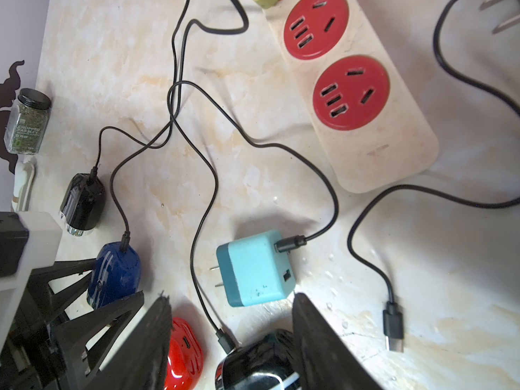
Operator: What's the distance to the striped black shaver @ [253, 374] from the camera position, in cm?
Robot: about 15.2 cm
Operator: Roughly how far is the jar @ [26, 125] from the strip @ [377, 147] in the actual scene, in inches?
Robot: about 20.6 in
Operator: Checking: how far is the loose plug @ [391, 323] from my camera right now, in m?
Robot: about 0.133 m
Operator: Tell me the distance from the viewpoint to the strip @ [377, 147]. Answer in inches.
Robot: about 4.7 in
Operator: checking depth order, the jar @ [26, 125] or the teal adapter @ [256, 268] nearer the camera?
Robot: the teal adapter
